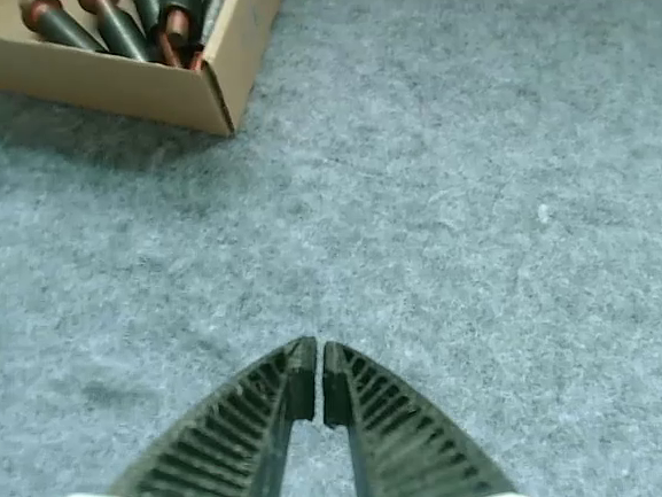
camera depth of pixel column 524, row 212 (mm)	233
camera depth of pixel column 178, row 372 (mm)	214
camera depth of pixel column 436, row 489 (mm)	80
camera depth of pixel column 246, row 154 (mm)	246
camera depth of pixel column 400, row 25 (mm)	267
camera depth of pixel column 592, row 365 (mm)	210
